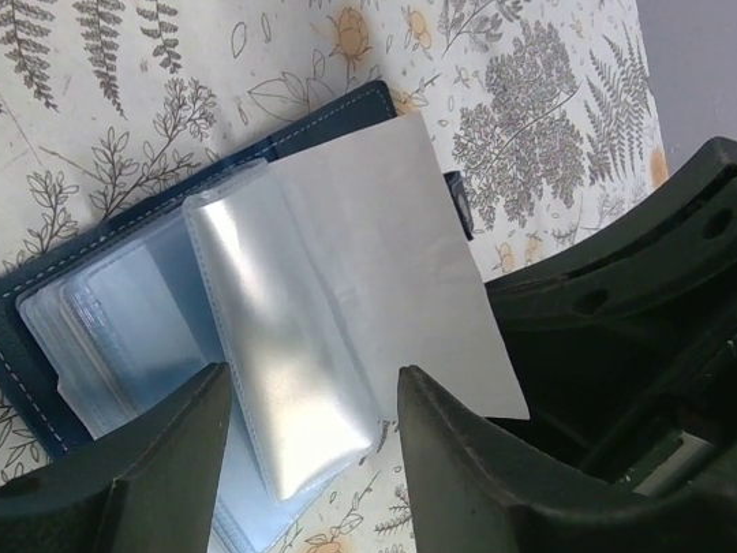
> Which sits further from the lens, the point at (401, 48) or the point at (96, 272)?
Of the point at (96, 272) and the point at (401, 48), the camera is farther from the point at (401, 48).
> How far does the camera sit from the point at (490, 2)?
The point at (490, 2) is at a depth of 12.0 inches.
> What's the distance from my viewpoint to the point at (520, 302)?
The point at (520, 302) appears at a camera distance of 6.6 inches.
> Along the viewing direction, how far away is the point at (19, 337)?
Seen from the camera, the point at (19, 337) lies at a depth of 5.0 inches.
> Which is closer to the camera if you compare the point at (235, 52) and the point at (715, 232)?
Out of the point at (235, 52) and the point at (715, 232), closest to the camera is the point at (715, 232).
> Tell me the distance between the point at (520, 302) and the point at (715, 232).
distance from the point at (520, 302) to the point at (715, 232) is roughly 2.0 inches
